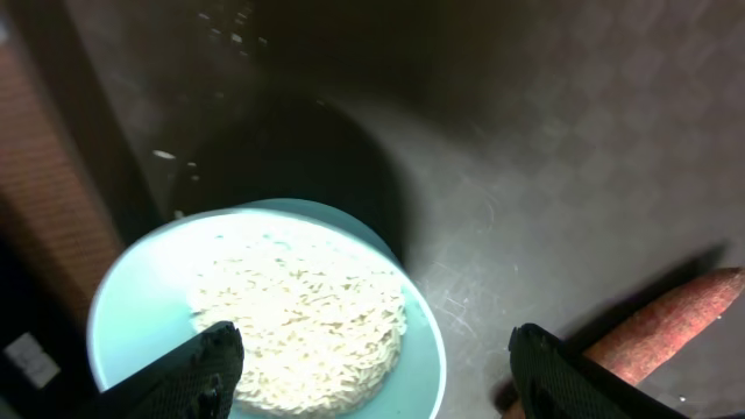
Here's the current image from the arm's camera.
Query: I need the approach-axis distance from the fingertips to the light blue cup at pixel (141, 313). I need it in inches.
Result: About 1.4 inches along the axis.
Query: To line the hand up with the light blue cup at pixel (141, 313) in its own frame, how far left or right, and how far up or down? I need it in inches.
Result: Go 3.3 inches left and 0.9 inches down.
